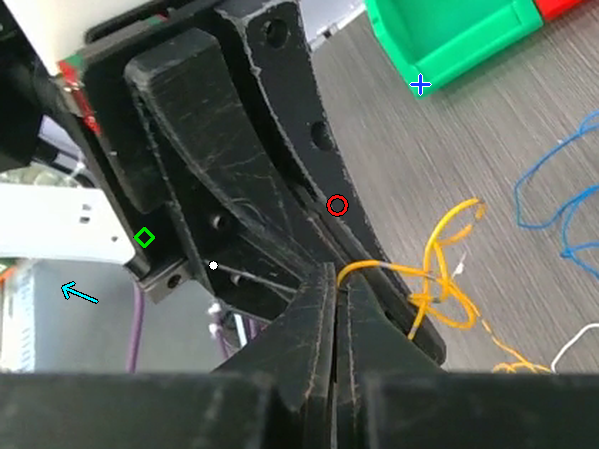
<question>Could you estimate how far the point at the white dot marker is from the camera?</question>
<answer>It's about 19.0 cm away.</answer>
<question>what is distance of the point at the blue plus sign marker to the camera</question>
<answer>47.1 cm from the camera.</answer>
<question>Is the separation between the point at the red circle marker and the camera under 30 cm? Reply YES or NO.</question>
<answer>YES</answer>
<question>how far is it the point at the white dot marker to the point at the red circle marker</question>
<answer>I'd say 5.1 cm.</answer>
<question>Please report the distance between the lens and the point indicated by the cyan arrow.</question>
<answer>Roughly 78.0 cm from the viewpoint.</answer>
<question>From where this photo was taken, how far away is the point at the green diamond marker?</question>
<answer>That's 19.0 cm.</answer>
